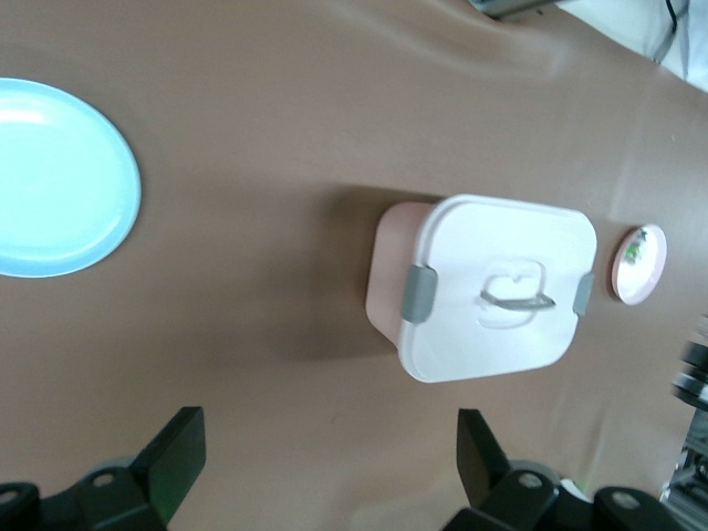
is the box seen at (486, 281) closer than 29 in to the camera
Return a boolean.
True
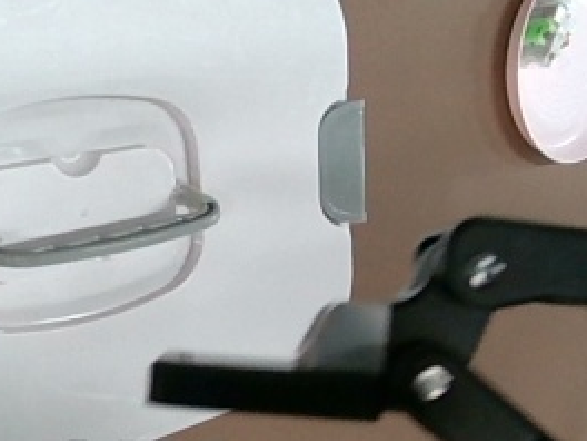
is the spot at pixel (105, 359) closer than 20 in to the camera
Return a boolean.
True
